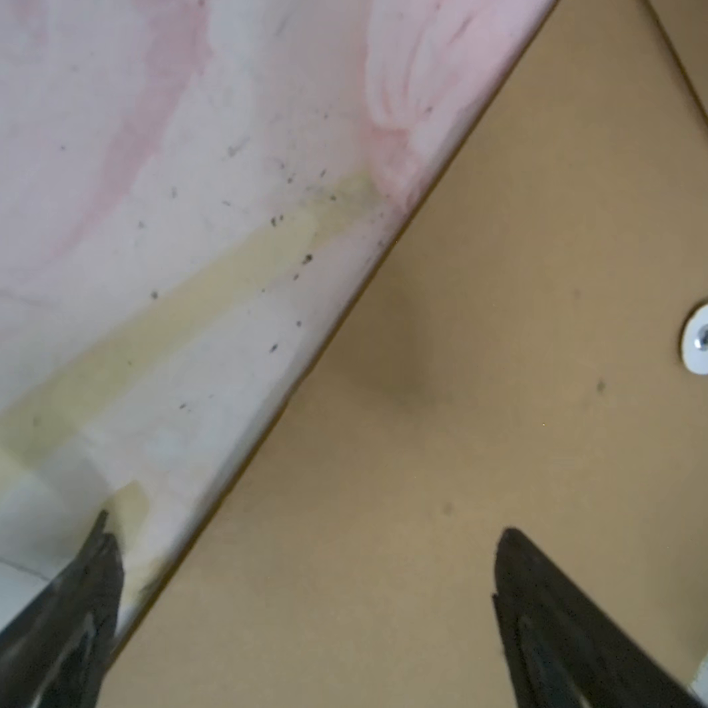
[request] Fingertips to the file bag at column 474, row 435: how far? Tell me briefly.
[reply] I estimate 6.0 cm.
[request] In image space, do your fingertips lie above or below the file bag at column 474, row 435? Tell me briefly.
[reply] The fingertips appear below the file bag at column 474, row 435 in the image.
